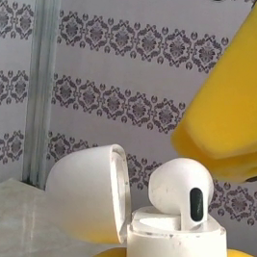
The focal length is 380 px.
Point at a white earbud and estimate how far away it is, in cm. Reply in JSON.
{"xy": [184, 190], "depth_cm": 8.0}
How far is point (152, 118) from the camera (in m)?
0.76
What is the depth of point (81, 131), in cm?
83.2
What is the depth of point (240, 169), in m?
0.12
